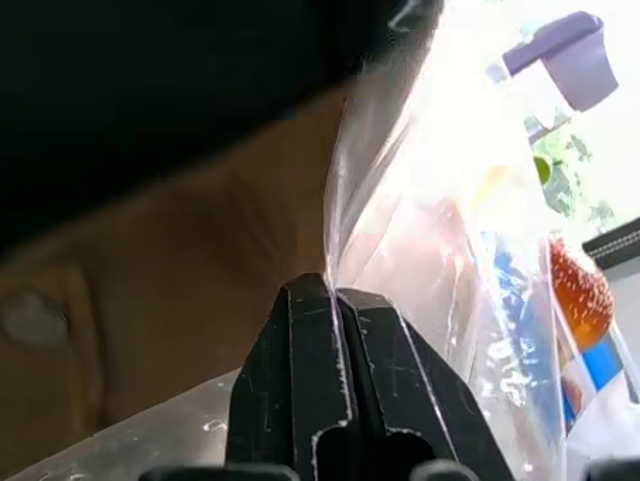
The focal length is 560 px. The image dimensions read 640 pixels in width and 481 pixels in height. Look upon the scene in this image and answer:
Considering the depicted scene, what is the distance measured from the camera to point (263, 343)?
0.250 ft

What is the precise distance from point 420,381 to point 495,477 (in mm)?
14

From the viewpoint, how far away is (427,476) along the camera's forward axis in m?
0.061

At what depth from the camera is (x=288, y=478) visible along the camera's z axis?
5.9 centimetres

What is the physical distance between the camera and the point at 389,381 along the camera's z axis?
0.231ft

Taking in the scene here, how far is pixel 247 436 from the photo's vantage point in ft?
0.203

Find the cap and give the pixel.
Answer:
[127,309]

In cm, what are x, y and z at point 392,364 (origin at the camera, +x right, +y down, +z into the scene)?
(0.9, 1.6, 7.3)

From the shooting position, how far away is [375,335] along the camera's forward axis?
7.8cm

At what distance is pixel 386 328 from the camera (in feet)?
0.261

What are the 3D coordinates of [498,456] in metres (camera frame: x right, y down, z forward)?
(0.020, 0.025, 0.063)

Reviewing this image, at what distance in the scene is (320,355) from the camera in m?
0.072
